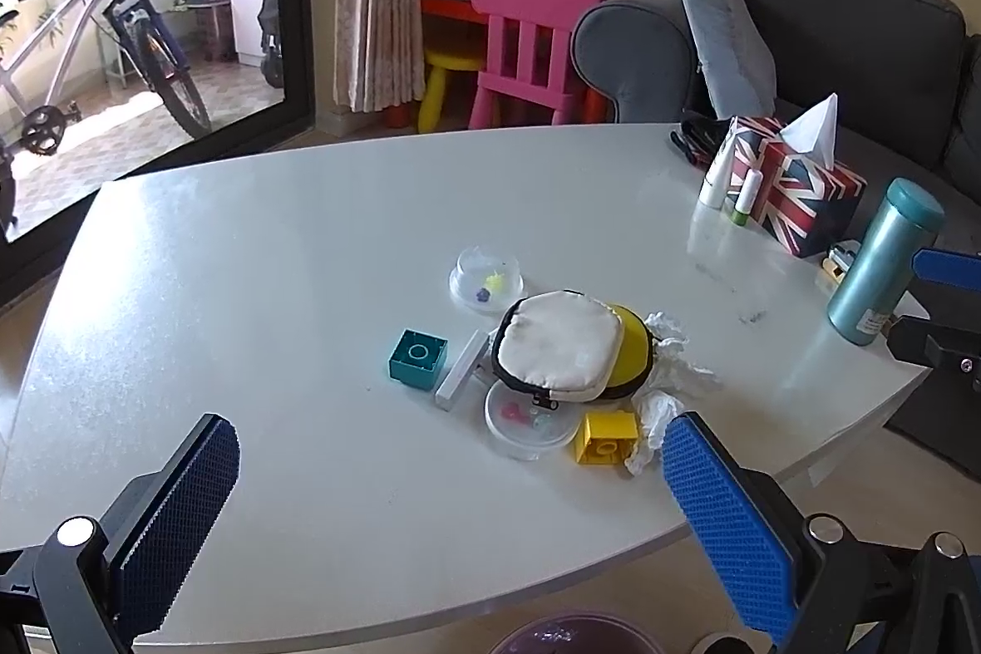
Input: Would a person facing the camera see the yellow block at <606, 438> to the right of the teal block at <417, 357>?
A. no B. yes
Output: A
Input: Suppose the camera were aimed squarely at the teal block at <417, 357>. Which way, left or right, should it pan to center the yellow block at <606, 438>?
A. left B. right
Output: B
